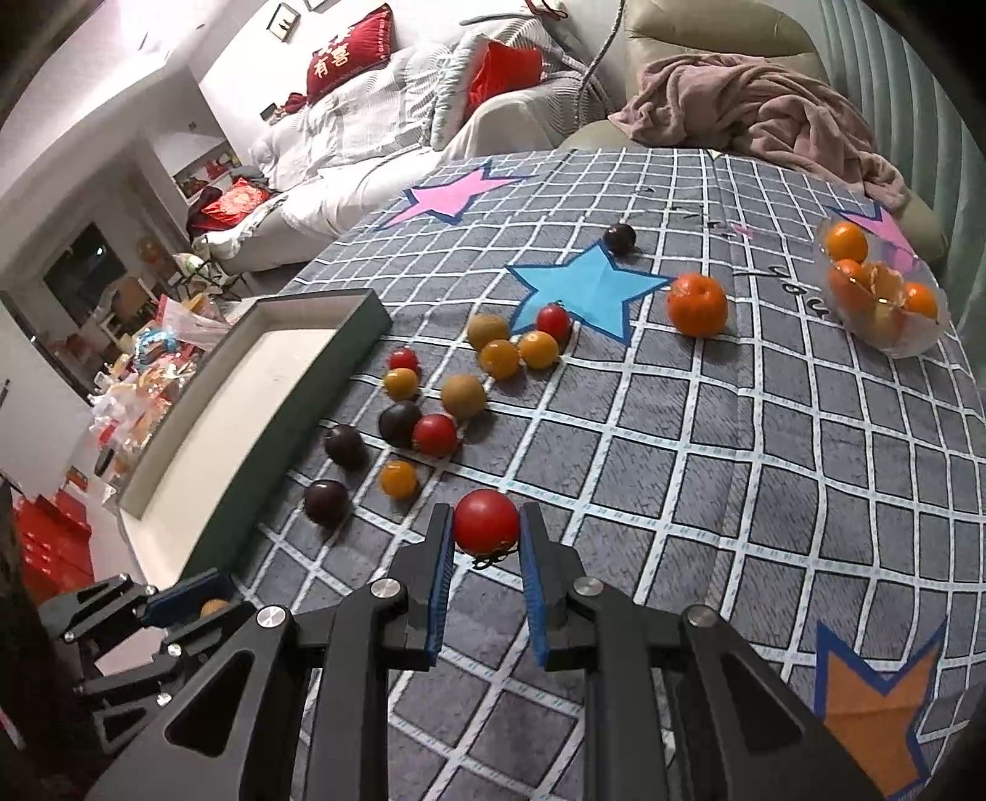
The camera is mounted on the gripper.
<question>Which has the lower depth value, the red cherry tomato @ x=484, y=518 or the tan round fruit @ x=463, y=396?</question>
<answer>the red cherry tomato</answer>
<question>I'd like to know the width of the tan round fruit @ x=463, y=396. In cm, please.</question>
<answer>2.4 cm</answer>
